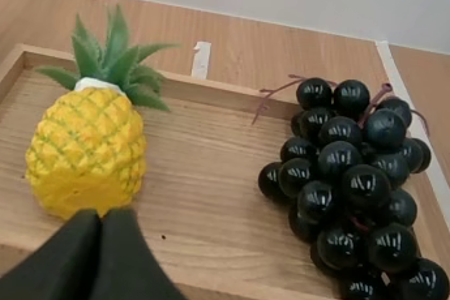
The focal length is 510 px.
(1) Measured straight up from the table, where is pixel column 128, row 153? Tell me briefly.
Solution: It's 0.059 meters up.
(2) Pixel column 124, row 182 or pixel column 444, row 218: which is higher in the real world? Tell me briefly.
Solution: Pixel column 124, row 182 is higher.
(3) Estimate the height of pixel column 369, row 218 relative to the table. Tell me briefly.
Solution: Its height is 0.051 meters.
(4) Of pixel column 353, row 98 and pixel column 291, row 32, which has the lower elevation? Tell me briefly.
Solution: It's pixel column 291, row 32.
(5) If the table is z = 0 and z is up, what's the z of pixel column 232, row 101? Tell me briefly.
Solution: It's 0.016 meters up.
